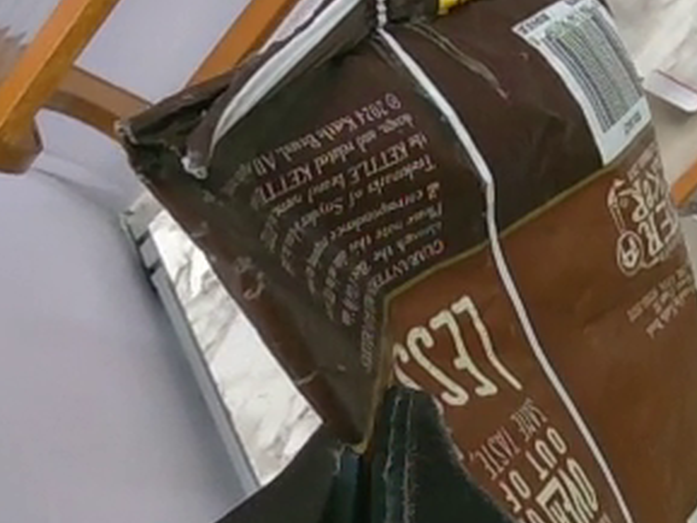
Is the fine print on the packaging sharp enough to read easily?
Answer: No, it's rather soft and blurry.
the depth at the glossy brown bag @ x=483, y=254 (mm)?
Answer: I'd say 165 mm.
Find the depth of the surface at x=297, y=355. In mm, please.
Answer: The surface at x=297, y=355 sits about 142 mm away.
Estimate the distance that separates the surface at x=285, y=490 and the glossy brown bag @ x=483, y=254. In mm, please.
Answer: It's about 76 mm.
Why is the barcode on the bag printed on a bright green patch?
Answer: It isn't green; the patch is white.
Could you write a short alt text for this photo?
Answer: A brown Kettle Brand snack bag is tilted in front of a dark gripper, with wooden furniture and a marbled surface behind it.
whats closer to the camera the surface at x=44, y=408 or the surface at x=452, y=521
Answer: The surface at x=452, y=521, I think.
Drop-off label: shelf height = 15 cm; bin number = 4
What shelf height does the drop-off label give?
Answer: The label gives a shelf height of 15 cm.
